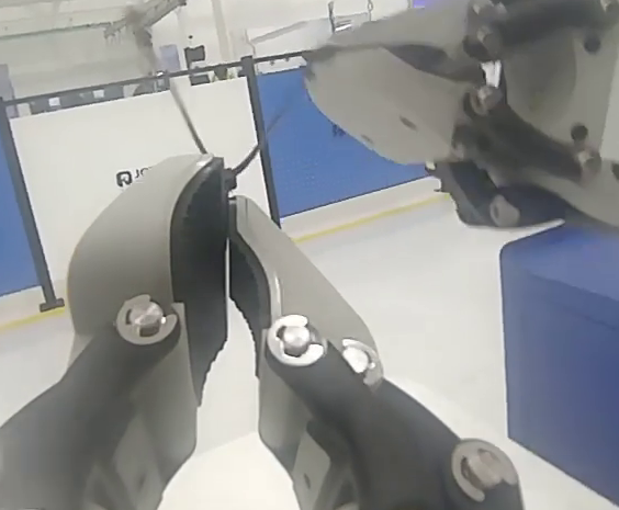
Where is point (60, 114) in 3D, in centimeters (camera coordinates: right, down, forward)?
(-132.1, -74.7, 260.5)

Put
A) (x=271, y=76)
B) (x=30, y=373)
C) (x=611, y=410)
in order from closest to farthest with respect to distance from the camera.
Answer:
(x=611, y=410)
(x=30, y=373)
(x=271, y=76)

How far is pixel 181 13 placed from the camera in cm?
677.0

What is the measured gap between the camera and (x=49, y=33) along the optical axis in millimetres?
5878

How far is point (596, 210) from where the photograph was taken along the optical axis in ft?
0.540

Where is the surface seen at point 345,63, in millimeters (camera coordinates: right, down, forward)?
(11, -56, 152)

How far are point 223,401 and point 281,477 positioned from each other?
1.366m

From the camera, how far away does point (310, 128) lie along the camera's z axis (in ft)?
10.986

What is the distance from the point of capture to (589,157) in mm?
157

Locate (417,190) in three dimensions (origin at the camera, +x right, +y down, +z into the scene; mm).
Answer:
(779, -475, 3948)

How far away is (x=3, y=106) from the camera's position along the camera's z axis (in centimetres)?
246.1

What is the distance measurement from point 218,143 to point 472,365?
1.898m

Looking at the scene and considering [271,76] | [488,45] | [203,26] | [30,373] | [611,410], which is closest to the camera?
[488,45]

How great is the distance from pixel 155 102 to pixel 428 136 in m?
2.932

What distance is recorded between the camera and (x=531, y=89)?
6.52 inches

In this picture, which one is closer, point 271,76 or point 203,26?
point 271,76

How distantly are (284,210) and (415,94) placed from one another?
3273mm

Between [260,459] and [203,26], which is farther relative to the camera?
[203,26]

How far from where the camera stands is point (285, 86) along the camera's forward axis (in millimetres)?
3201

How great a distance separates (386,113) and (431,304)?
2301 mm

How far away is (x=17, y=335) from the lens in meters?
2.587

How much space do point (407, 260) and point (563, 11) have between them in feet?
9.019
